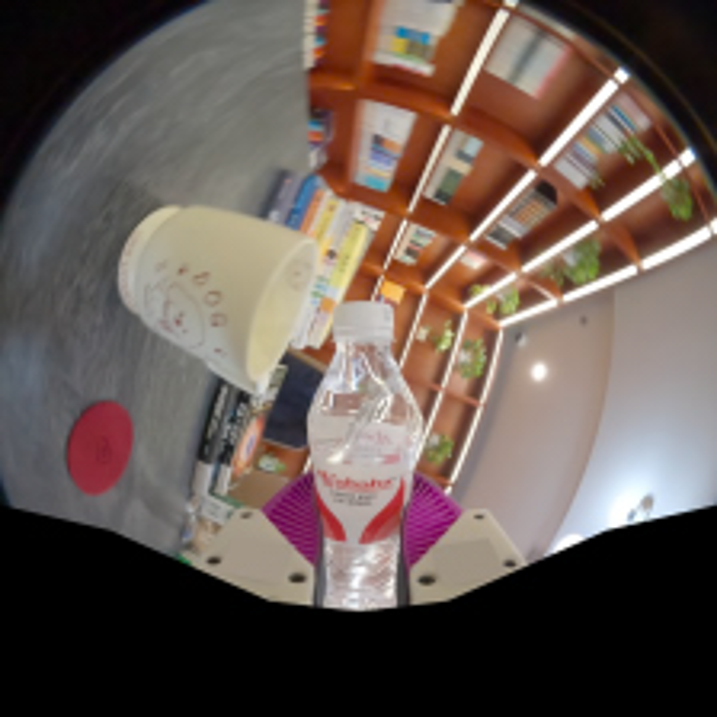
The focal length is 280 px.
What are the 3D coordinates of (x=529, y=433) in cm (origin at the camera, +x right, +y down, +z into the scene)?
(132.5, 59.3, 183.0)

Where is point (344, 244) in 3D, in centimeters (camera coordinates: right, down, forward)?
(-2.2, -15.7, 36.9)

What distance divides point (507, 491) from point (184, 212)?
7.736 feet

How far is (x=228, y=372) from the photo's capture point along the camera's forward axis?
0.450 ft

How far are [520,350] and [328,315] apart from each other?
97.60 inches

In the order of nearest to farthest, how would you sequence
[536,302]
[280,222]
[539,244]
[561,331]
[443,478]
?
[280,222] < [539,244] < [561,331] < [536,302] < [443,478]

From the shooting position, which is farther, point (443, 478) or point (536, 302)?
point (443, 478)

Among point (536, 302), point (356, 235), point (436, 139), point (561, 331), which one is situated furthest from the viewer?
point (536, 302)

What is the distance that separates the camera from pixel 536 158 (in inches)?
31.77

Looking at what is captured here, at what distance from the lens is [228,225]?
116 mm

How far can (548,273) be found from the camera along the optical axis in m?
1.391

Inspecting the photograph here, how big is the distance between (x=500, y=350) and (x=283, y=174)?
2.633m

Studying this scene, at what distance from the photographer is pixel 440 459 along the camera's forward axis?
228.3 cm

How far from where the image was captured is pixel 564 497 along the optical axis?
121.4 centimetres

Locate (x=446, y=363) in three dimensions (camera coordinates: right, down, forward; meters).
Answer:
(0.797, 0.052, 2.489)

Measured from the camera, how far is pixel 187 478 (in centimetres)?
32.3

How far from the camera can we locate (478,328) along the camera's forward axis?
260.5cm

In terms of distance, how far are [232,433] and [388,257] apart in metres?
2.315

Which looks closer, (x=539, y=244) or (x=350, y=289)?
(x=539, y=244)

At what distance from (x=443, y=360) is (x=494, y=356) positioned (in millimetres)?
509

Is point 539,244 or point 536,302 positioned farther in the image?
point 536,302

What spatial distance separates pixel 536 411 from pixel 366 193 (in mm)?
2004

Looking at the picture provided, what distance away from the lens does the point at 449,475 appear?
2386 mm
